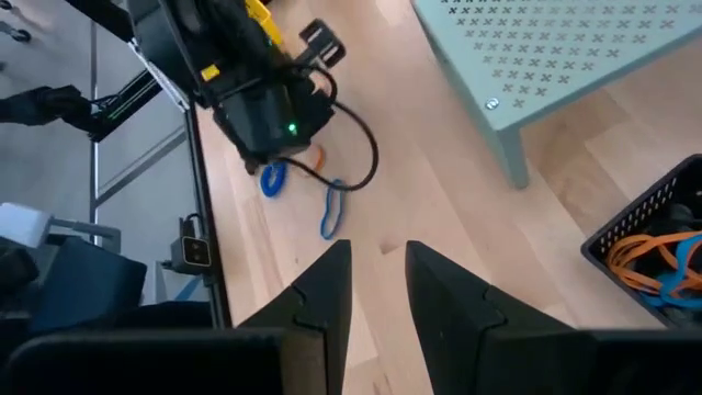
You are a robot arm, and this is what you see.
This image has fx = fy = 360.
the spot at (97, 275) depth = 1084mm
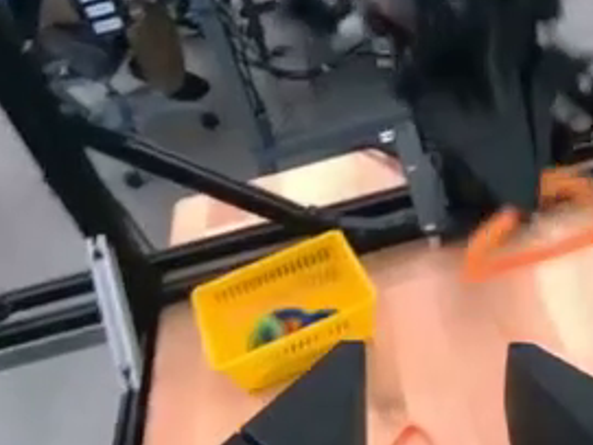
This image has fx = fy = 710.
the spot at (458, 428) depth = 549mm
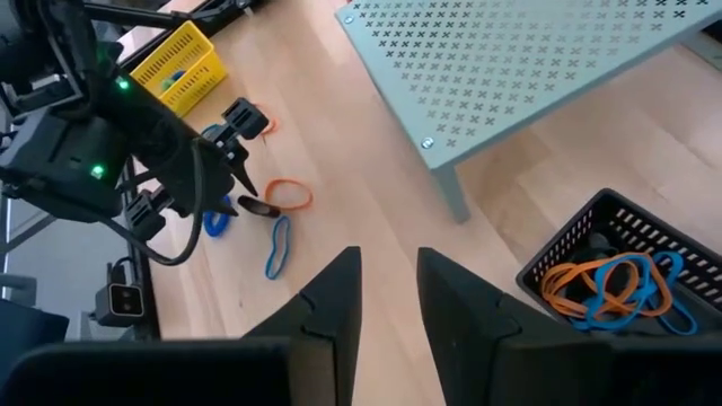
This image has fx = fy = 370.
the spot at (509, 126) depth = 265mm
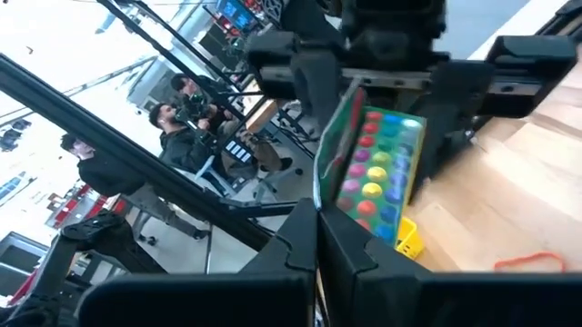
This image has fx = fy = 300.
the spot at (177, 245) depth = 4005mm
